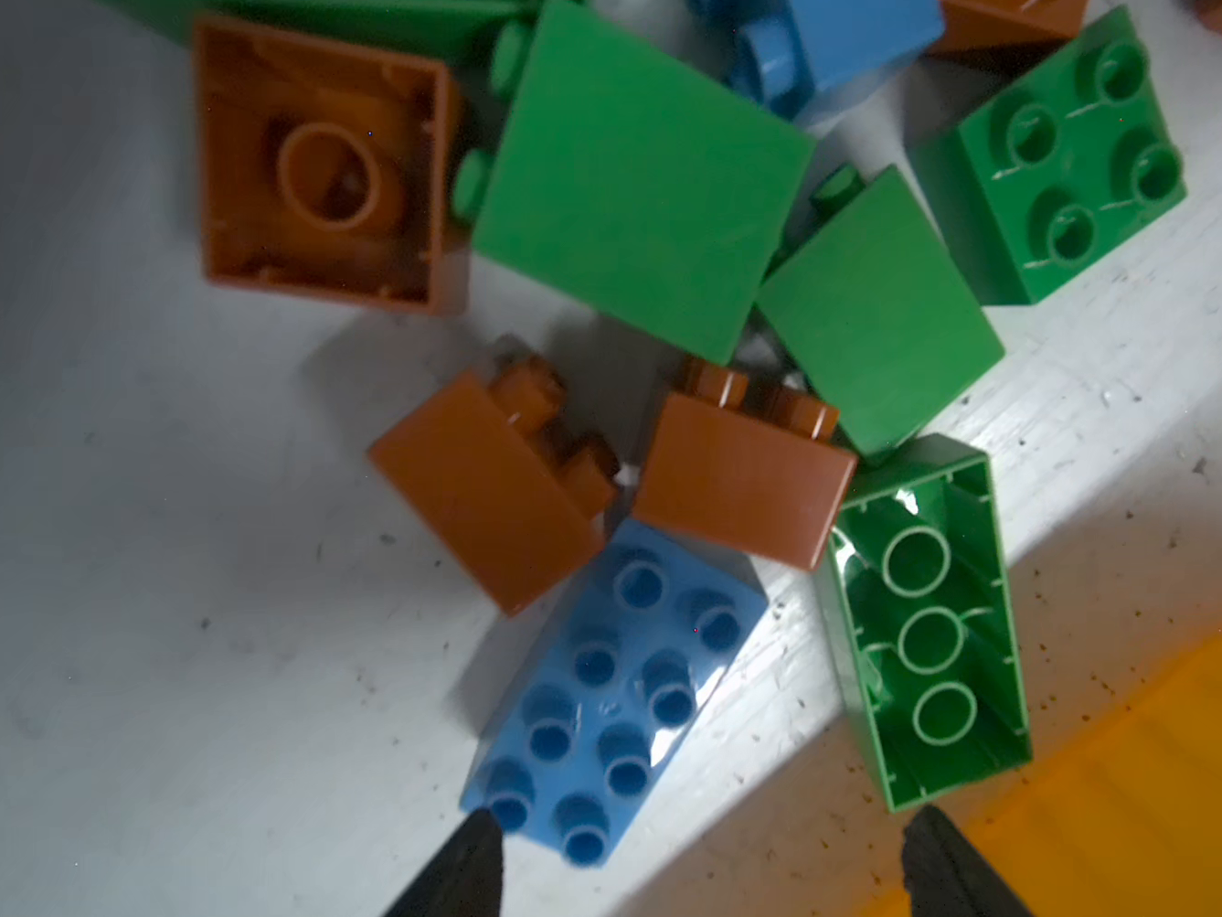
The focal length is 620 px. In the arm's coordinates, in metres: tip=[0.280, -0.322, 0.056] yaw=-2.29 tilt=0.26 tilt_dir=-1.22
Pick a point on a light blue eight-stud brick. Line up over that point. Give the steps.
Light blue eight-stud brick: pixel (617, 700)
Going straight down, the gripper lands at: (679, 729)
Offset right in the image ≈ -0.012 m
Offset up in the image ≈ 0.007 m
Image right, in the arm's axes = (cos(yaw), sin(yaw)) = (cos(-2.29), sin(-2.29)) = (-0.659, -0.752)
Image up, in the arm's axes = (-sin(yaw), cos(yaw)) = (0.752, -0.659)
Move = offset right * image right + offset up * image up = -0.012 * (-0.659, -0.752) + 0.007 * (0.752, -0.659) = (0.013, 0.004) m
Target = tip + move = (0.280, -0.322) + (0.013, 0.004) = (0.293, -0.318) m
Distance to move = sqrt(0.013^2 + 0.004^2) = 0.014 m
Lined up to begin with (within 0.02 m)? 0.014 < 0.02, so yes
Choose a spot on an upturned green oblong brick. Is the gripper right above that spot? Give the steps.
Upturned green oblong brick: pixel (921, 634)
Going straight down, the gripper lands at: (679, 729)
Offset right in the image ≈ 0.048 m
Offset up in the image ≈ 0.015 m
Image right, in the arm's axes = (cos(yaw), sin(yaw)) = (cos(-2.29), sin(-2.29)) = (-0.659, -0.752)
Image up, in the arm's axes = (-sin(yaw), cos(yaw)) = (0.752, -0.659)
Move = offset right * image right + offset up * image up = 0.048 * (-0.659, -0.752) + 0.015 * (0.752, -0.659) = (-0.020, -0.046) m
Target = tip + move = (0.280, -0.322) + (-0.020, -0.046) = (0.260, -0.368) m
Distance to move = sqrt((-0.020)^2 + (-0.046)^2) = 0.050 m
Lined up (within 0.02 m)? 0.050 >= 0.02, so no
